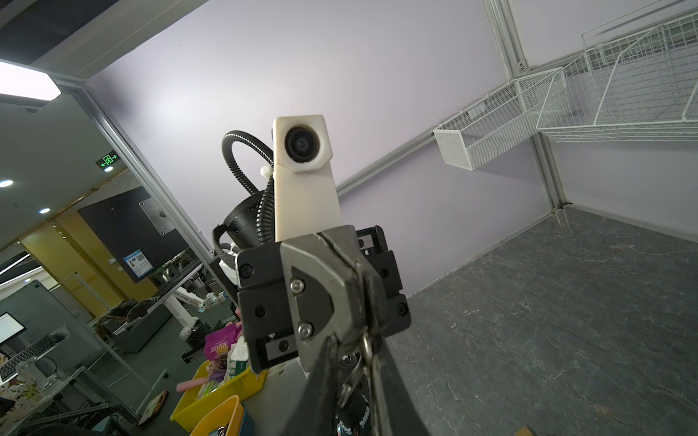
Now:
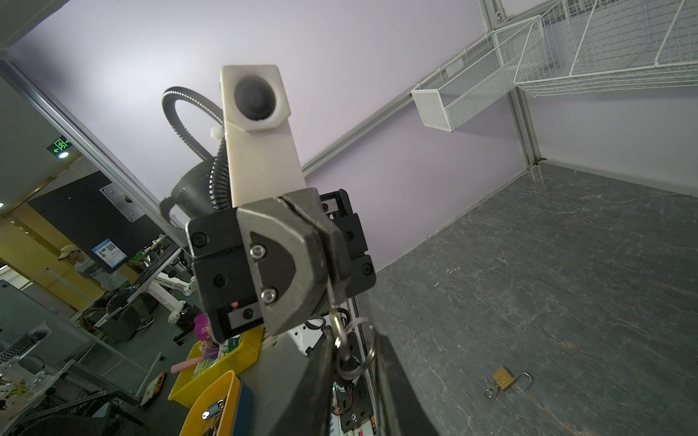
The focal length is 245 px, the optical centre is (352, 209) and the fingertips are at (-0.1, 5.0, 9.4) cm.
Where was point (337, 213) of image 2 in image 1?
[372, 249]
